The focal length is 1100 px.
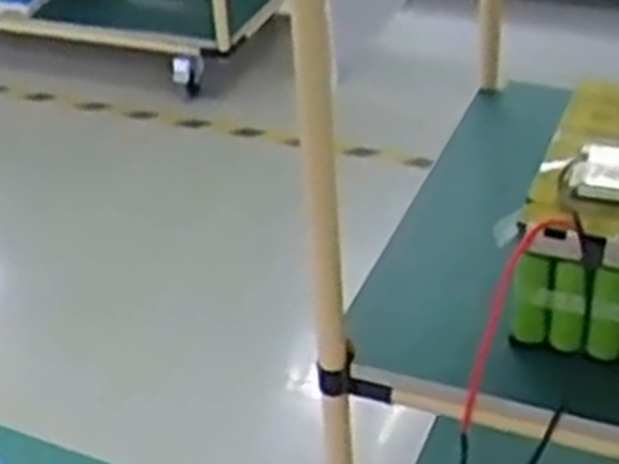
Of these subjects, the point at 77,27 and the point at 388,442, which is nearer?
the point at 388,442

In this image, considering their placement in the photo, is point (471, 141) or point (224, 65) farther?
point (224, 65)

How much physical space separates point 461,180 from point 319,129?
519 mm

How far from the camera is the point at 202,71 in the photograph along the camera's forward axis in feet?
9.248

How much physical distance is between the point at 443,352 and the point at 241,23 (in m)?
1.771

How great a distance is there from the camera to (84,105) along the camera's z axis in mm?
2820

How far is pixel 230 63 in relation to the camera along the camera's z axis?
110.15 inches

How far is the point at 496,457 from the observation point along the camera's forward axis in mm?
1053

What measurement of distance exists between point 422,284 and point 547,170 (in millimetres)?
280

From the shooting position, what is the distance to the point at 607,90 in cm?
116.2

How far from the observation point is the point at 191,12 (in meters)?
2.881

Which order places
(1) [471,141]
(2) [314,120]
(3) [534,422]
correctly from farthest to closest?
(1) [471,141], (3) [534,422], (2) [314,120]

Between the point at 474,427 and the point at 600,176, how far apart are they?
0.856ft

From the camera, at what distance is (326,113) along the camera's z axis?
2.834 ft

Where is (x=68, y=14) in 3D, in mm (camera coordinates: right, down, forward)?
(-628, -568, 2848)

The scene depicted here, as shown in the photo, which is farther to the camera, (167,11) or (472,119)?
(167,11)

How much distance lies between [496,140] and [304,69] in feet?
2.097

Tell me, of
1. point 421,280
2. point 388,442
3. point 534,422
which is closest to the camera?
point 534,422

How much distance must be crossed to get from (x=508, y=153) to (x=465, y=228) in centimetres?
16.6

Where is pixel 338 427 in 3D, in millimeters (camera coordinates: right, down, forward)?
(29, 196, 1097)

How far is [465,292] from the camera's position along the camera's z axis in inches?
49.46

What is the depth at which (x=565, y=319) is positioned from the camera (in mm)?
1022

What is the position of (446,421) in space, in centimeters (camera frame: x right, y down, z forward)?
(13.1, 18.1, 104.9)
